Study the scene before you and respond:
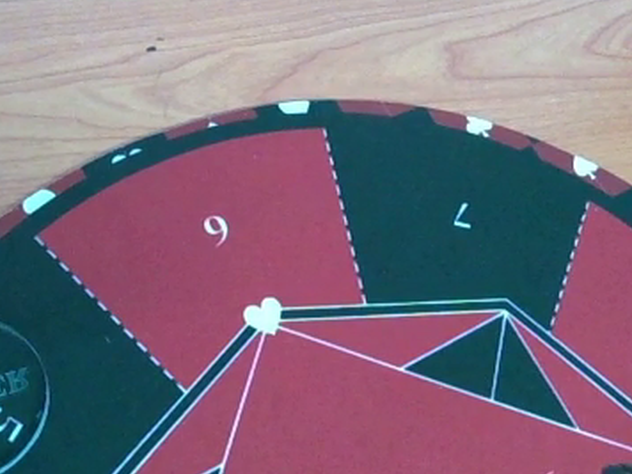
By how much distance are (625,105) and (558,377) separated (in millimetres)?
170

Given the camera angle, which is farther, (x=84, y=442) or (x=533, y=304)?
(x=533, y=304)

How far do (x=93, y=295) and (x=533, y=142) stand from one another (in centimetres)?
23.3

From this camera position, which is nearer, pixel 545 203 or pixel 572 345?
pixel 572 345

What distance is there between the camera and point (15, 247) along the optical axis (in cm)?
27.1

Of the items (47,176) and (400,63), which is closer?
(47,176)

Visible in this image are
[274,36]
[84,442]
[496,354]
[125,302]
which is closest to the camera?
[84,442]

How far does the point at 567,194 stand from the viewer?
360 mm

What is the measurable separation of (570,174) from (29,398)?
0.279 m

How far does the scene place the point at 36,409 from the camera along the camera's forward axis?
9.70 inches

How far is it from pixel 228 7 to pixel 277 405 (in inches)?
7.91

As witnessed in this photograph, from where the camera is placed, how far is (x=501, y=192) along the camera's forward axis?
349mm

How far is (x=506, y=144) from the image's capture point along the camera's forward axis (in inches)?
14.28

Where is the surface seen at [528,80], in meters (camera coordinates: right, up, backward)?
(0.113, 0.084, -0.388)

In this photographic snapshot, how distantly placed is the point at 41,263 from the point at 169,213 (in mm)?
57

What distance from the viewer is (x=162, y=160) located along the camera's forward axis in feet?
0.999

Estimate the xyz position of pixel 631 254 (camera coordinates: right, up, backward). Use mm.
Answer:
(154, -9, -356)

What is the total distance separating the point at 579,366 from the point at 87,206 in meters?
0.228

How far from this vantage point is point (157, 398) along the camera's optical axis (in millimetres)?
263

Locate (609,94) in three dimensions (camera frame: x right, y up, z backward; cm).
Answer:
(16.1, 7.8, -40.0)

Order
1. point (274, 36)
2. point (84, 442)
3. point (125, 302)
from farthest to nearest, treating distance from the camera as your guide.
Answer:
point (274, 36)
point (125, 302)
point (84, 442)

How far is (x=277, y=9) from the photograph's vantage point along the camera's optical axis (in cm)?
36.0

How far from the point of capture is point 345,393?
11.24 inches
